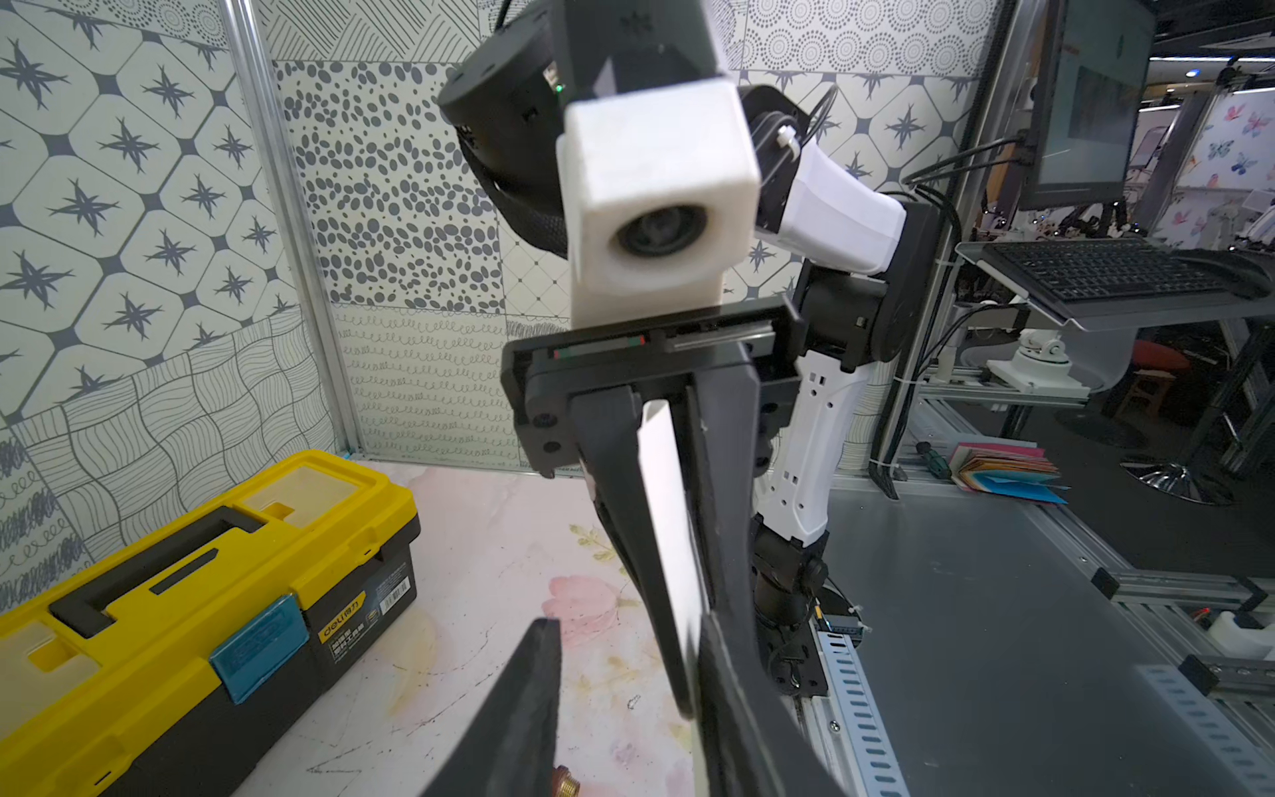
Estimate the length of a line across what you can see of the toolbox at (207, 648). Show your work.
Actual span ≈ 21.7 cm
Endpoints: (146, 537), (265, 752)
Span in pixels = √((265 − 146)² + (752 − 537)²) = 246 px
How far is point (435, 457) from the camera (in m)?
0.92
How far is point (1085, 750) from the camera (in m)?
0.46
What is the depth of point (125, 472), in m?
0.52
